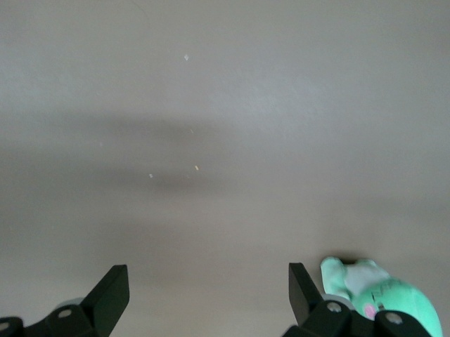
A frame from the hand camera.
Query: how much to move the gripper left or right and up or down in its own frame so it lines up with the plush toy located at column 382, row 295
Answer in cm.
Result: 22.4 cm right, then 13.3 cm down
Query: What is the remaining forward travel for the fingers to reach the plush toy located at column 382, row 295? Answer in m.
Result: about 0.184 m
